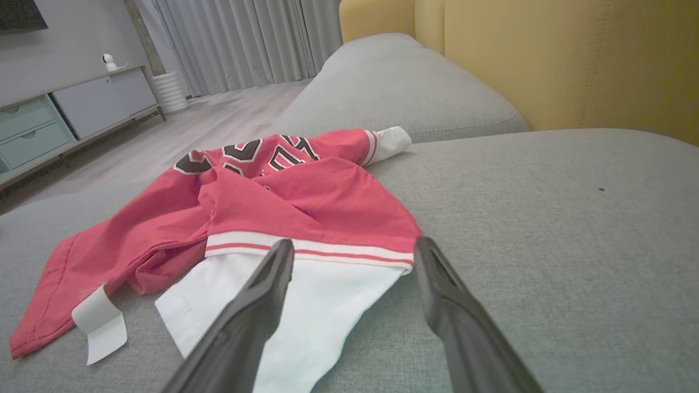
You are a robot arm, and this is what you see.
Q1. How far is the surface at (510, 173) from the surface at (208, 87)? (Unit: centimeters)
A1. 412.0 centimeters.

Q2. In this photo, does the surface at (510, 173) lie less than 50 centimeters from the point the shot was taken from?
A2. Yep.

Q3. So is the surface at (111, 342) further from the camera than 9.4 centimeters, would you say?
A3. Yep.

